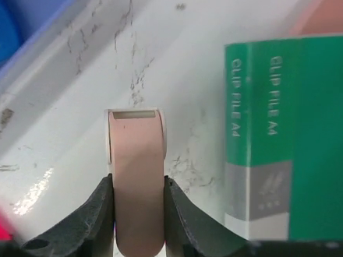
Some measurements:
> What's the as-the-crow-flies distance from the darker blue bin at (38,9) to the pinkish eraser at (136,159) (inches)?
5.6
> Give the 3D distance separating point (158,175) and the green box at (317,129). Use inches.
5.9
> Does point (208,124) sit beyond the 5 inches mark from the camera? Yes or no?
Yes.
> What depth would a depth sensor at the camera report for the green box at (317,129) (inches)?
9.0
